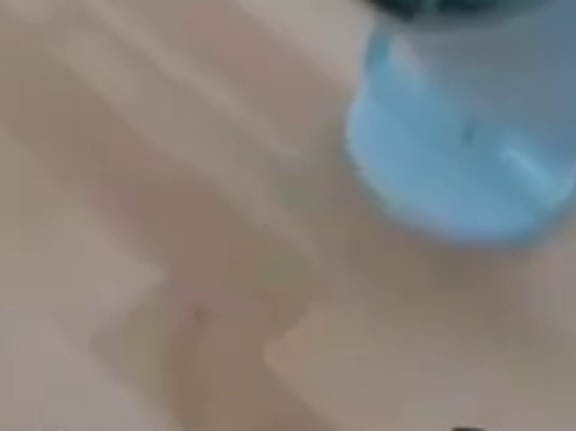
What's the distance to the surface at <510, 412> from the camera position, in centimetres? Just the number. 36.5
What's the distance to the surface at <374, 169> from the camera position, in centimetres? Just the number. 42.4
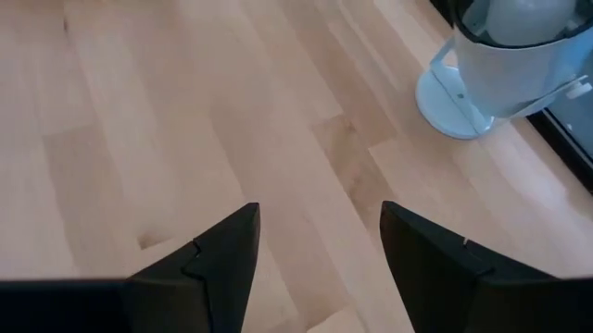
What's the distance to the surface at <525, 200> from the camera position, in centimetres? Just the number. 34.0
What's the distance to the surface at <265, 154> from the camera position, in centimetres? Just the number. 29.9
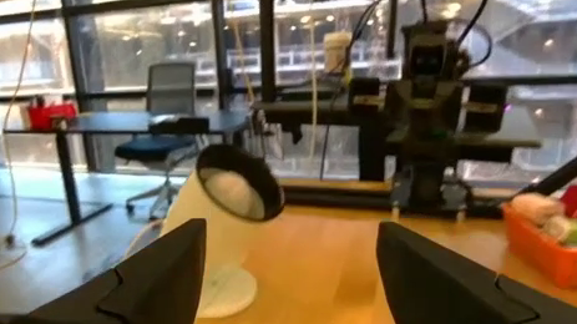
What's the distance to the surface at <142, 294> from the camera position, in centimetres? Just the number. 6.3
What's the distance to the surface at <30, 11> from the camera position, in centimetres? Just the number. 369.3
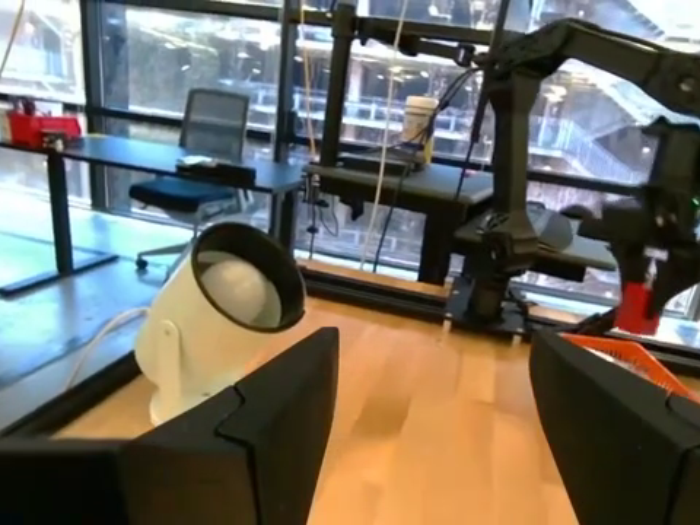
What's the distance to the surface at <575, 255> from the camera position, in centimetres? Just the number. 96.2
What's the distance to the surface at <19, 190> from the camera position, in centimetres? Just the number. 382.5
